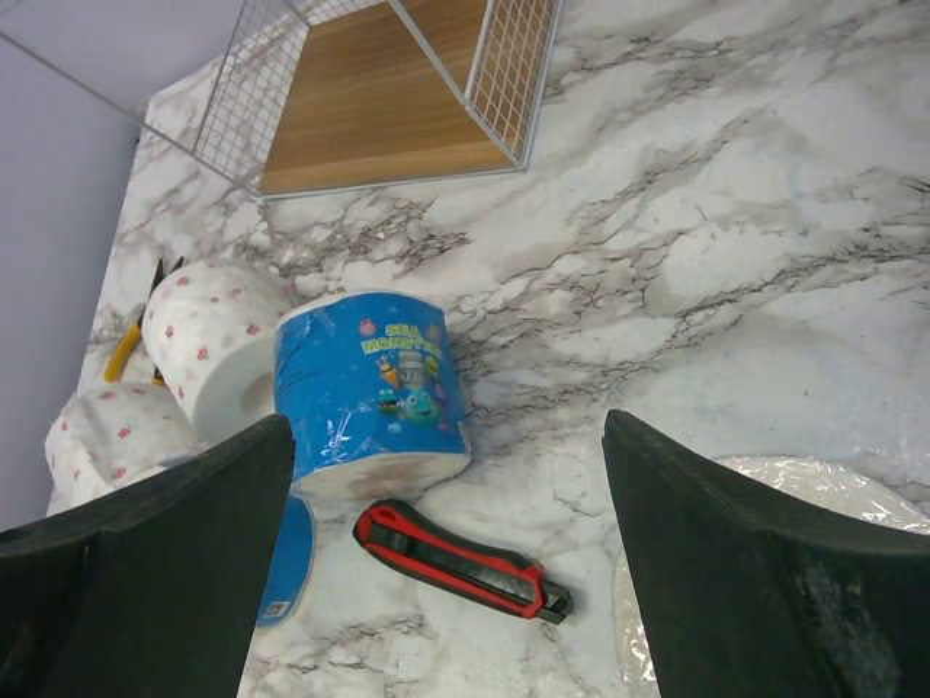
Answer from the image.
- Which way should the gripper move sideways to bump into the blue roll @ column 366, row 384, left or right, from the camera's view?
A. left
B. right
- A. left
- From the camera's view, if the gripper moved a little rightward, would the space between it and the blue roll get larger or smaller?
A. larger
B. smaller
- A. larger
